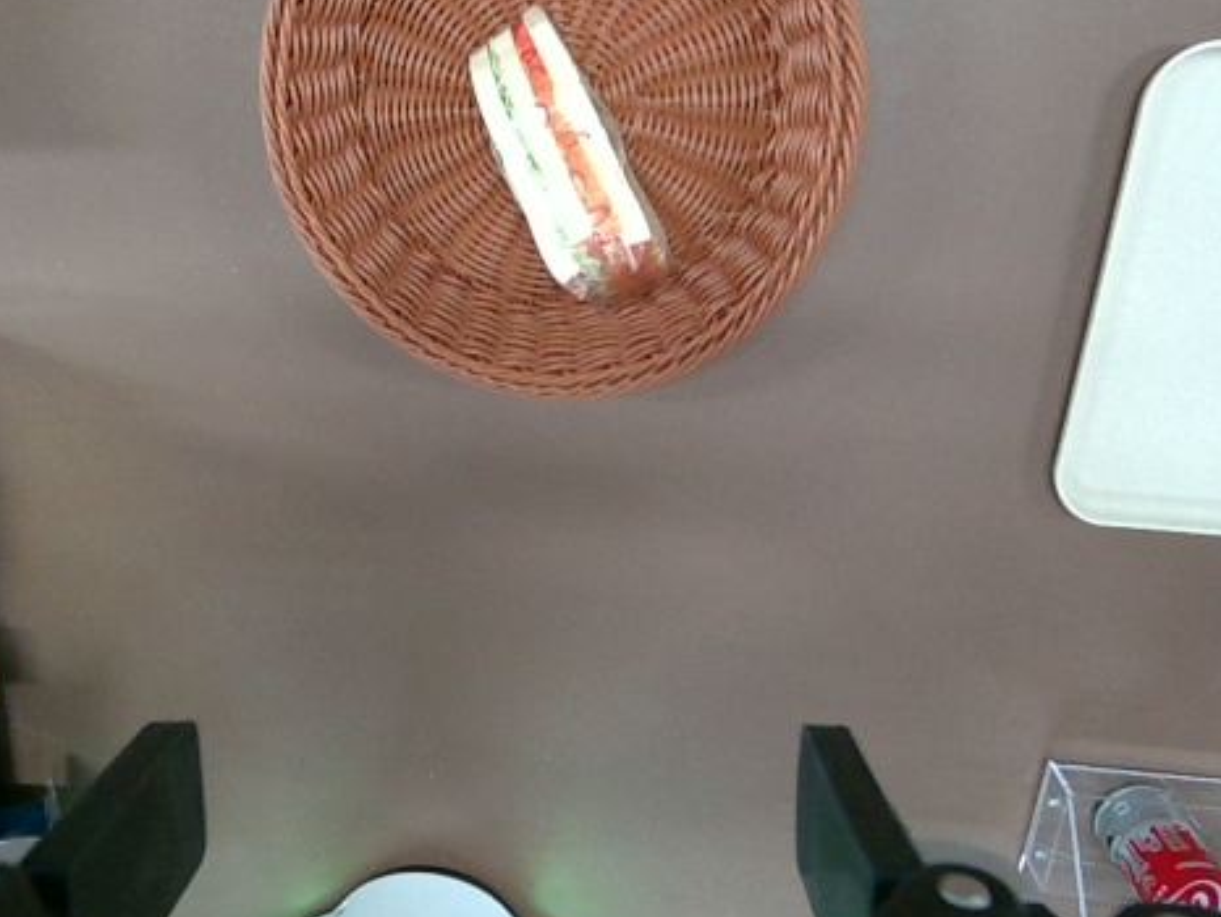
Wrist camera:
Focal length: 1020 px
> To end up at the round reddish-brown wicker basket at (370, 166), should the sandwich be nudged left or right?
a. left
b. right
a.
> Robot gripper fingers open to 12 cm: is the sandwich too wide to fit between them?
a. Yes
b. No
b.
